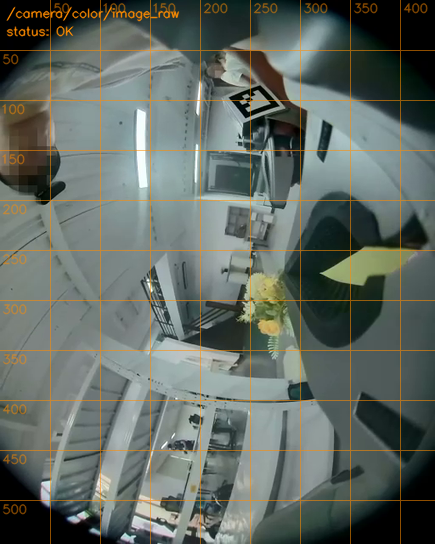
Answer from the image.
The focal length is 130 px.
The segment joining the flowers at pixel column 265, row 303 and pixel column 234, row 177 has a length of 21.8 feet.
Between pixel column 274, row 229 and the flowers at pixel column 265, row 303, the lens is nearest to the flowers at pixel column 265, row 303.
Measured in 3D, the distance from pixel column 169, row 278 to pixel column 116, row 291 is 6.4 feet.
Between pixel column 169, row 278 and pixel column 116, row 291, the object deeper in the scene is pixel column 169, row 278.
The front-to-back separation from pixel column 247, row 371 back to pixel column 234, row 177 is 9.5 feet.
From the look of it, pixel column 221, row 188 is 18.1 feet from the camera.
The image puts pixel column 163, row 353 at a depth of 12.8 feet.
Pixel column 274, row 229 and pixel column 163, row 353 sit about 17.4 feet from each other.
